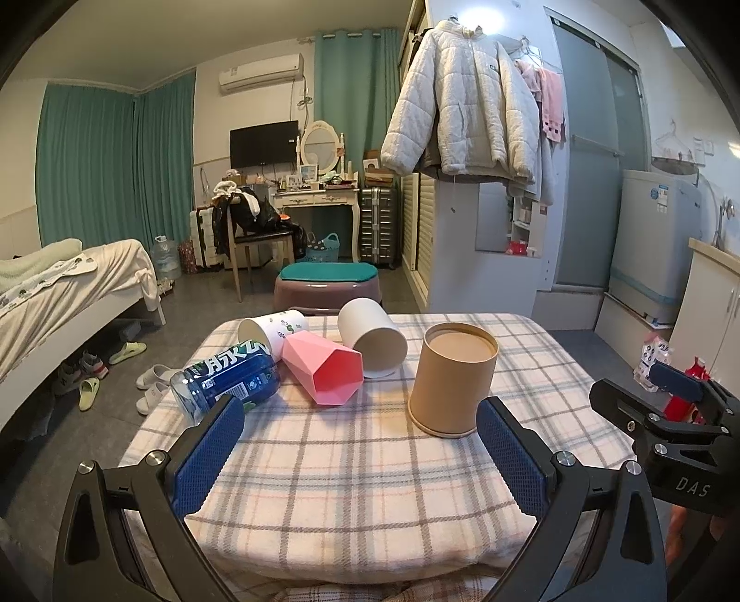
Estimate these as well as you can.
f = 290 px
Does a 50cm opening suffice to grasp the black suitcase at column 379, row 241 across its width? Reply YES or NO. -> YES
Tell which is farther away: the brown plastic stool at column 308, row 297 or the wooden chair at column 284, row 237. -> The wooden chair, it's more distant.
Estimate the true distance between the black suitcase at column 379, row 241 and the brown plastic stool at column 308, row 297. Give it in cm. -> I'd say 170.9cm.
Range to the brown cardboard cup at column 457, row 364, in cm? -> Close to 22.6cm.
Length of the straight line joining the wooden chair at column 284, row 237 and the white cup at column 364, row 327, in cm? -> roughly 159.9cm
